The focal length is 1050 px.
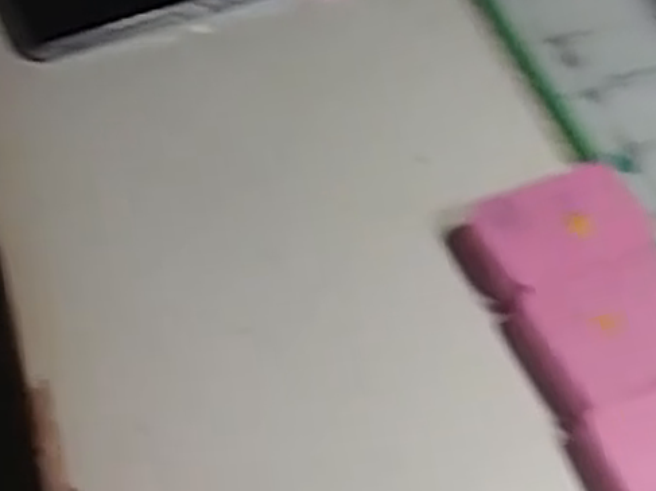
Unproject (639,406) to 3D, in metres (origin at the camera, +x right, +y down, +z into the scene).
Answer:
(0.114, 0.059, 0.390)

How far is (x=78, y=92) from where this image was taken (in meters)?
0.503

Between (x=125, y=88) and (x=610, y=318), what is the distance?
10.01 inches

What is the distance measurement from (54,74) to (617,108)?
0.268m

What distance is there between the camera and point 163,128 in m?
0.515

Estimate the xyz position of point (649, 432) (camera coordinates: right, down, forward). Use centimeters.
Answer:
(11.7, 6.8, 38.5)

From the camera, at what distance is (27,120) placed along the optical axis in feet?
1.671

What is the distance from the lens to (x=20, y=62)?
1.628 feet

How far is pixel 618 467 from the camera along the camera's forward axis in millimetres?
380

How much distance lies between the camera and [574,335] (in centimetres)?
40.6

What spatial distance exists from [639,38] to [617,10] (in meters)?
0.021

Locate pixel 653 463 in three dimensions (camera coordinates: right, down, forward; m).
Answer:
(0.116, 0.077, 0.379)

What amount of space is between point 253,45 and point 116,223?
0.115 metres

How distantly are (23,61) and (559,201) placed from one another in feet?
0.850

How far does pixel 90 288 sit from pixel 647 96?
29.3 cm

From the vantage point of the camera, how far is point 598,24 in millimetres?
518

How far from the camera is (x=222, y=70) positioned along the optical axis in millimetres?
521

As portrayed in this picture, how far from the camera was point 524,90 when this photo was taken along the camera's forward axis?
20.02 inches

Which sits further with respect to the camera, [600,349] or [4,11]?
[4,11]

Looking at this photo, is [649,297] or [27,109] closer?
[649,297]
